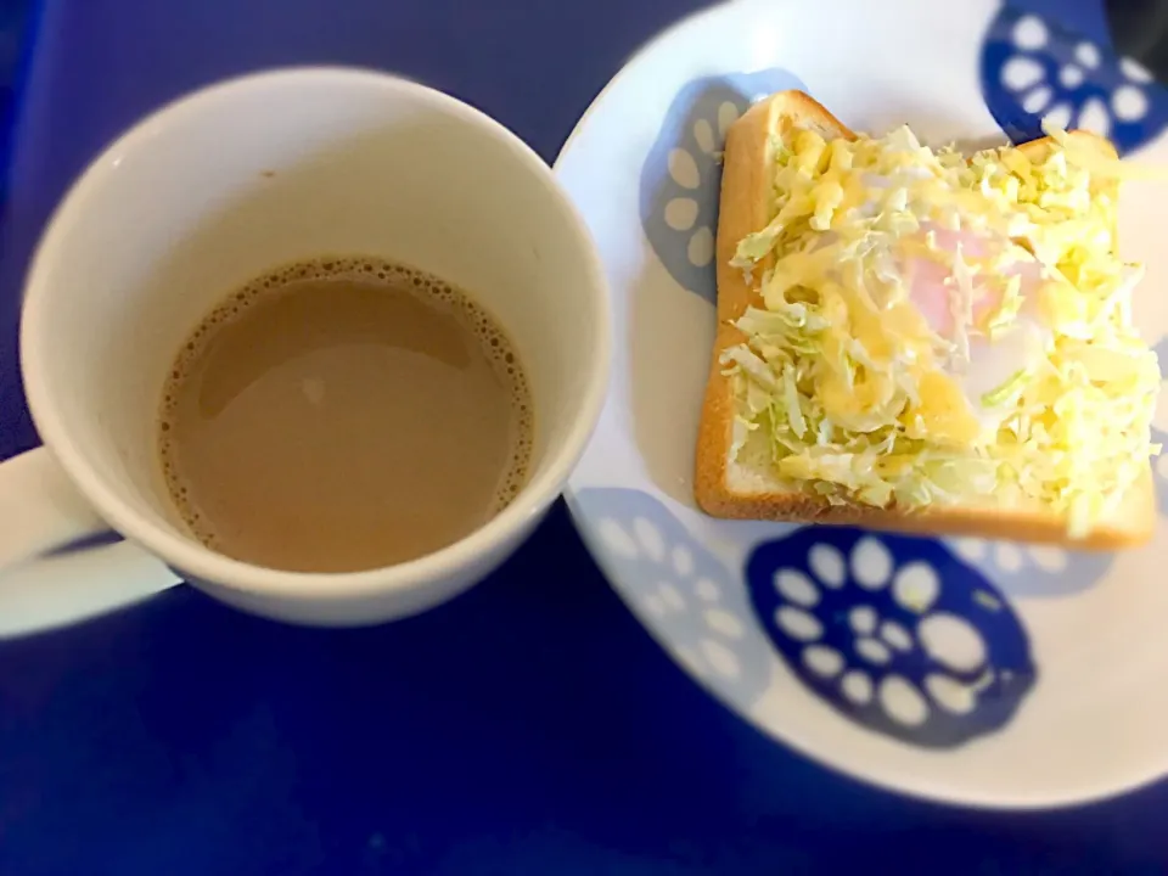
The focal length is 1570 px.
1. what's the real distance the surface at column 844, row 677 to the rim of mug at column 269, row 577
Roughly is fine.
Approx. 12 cm
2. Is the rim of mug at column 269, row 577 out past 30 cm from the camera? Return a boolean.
False
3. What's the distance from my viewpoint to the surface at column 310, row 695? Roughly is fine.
Approx. 30 cm
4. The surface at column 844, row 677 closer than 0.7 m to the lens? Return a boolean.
True
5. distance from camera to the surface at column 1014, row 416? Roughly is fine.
Approx. 33 cm
